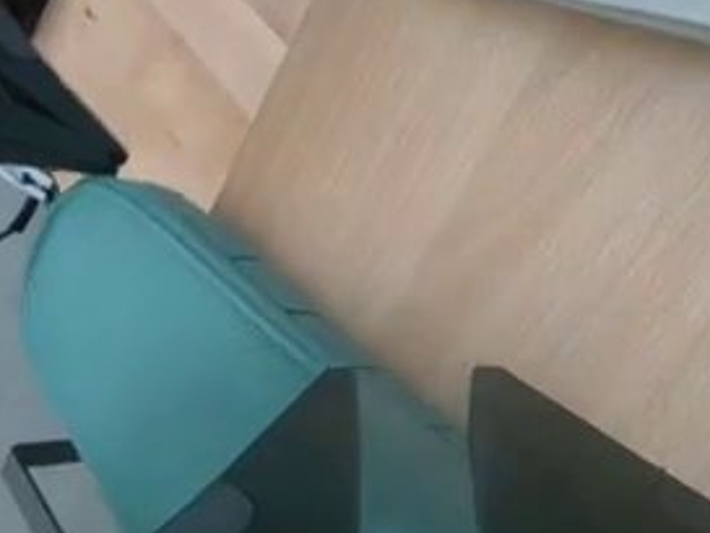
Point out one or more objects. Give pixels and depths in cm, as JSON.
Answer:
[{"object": "slide", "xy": [141, 349], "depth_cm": 23.7}]

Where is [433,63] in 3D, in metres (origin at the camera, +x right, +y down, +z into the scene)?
(0.019, -0.051, 0.208)

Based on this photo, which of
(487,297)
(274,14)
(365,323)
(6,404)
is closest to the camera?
(487,297)

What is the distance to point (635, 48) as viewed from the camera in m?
0.175

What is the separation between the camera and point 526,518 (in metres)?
0.084

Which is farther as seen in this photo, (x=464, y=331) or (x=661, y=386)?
(x=464, y=331)

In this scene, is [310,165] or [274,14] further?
[274,14]

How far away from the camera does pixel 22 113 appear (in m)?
0.248

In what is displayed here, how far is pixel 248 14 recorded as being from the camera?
1.549 feet

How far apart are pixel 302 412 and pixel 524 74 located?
0.127 meters

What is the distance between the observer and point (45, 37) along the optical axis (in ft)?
2.027

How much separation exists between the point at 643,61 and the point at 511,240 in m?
0.048

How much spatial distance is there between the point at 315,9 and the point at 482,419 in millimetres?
166

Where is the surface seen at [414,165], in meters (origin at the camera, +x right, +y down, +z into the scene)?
(0.015, -0.025, 0.210)

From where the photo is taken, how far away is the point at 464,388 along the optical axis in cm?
19.8

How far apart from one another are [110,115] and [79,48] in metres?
0.070

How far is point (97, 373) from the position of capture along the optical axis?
0.247 m

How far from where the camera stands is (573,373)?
18.1 centimetres
